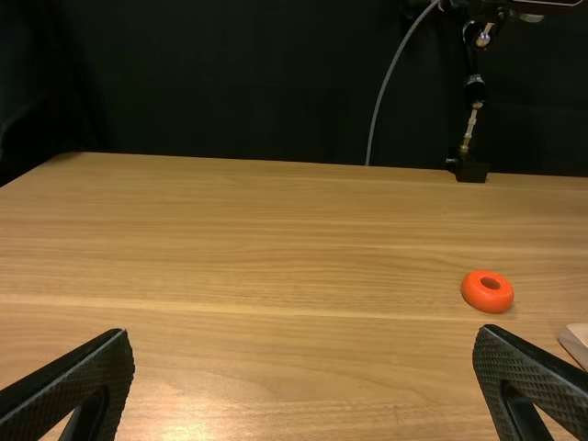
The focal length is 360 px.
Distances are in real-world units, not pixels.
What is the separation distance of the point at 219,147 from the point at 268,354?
52.3 centimetres

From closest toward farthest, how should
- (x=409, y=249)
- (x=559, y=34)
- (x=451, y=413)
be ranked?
(x=451, y=413) < (x=409, y=249) < (x=559, y=34)

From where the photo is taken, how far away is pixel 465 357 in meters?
0.274

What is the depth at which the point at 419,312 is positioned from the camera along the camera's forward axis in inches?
12.39

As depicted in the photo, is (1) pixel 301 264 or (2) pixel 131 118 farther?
(2) pixel 131 118

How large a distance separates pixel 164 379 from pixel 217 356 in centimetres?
3.9

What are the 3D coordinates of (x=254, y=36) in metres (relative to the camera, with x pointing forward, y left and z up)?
(0.613, 0.074, 0.313)

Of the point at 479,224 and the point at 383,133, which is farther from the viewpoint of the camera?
the point at 383,133

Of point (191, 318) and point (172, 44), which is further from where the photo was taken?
point (172, 44)

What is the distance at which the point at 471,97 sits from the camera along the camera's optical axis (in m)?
0.564

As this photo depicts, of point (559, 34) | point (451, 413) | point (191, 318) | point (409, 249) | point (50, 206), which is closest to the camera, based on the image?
point (451, 413)

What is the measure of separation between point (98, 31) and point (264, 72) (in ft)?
0.952

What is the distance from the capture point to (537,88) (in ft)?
2.118

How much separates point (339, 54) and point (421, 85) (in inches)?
6.24

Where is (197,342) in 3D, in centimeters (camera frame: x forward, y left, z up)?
(27.7, 7.7, -9.5)

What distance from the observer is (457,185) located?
0.562 meters

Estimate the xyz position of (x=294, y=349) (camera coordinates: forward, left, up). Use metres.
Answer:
(0.275, 0.002, -0.100)

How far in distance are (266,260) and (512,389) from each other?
1.029 ft

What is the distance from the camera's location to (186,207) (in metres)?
0.461

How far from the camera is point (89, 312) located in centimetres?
29.7

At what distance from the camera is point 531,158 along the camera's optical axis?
0.710m

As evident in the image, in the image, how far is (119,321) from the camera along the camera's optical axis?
291mm

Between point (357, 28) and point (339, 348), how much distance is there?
0.538 metres
